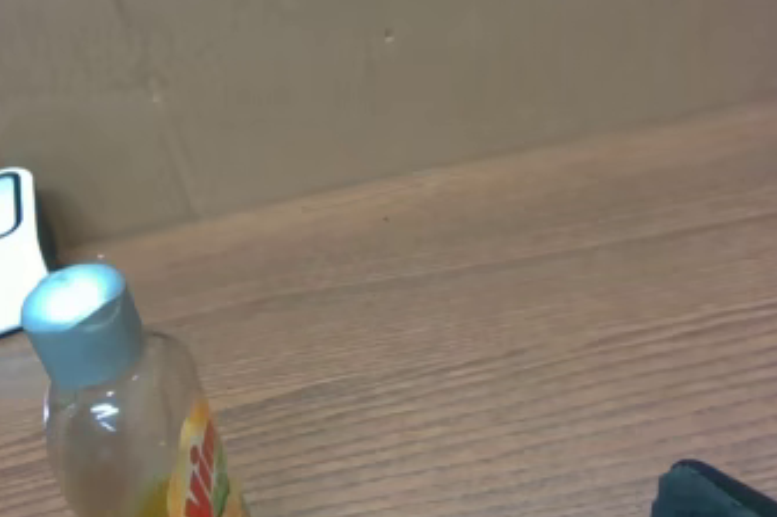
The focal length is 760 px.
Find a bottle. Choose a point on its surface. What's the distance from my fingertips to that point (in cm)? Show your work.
Where the fingertips would meet: pixel (293, 496), depth ≈ 9.5 cm
Bottle: pixel (158, 488), depth ≈ 22.3 cm
Ahead = object depth - fingertip depth = 22.3 - 9.5 = 12.8 cm
Right of the fingertips ≈ -4.0 cm
Down from the fingertips ≈ 4.5 cm
Total distance = sqrt(ahead^2 + right^2 + down^2) = sqrt(12.8^2 + (-4.0)^2 + 4.5^2) = 14.1 cm
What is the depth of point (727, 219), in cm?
45.1
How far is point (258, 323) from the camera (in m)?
0.481
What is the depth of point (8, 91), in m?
0.622
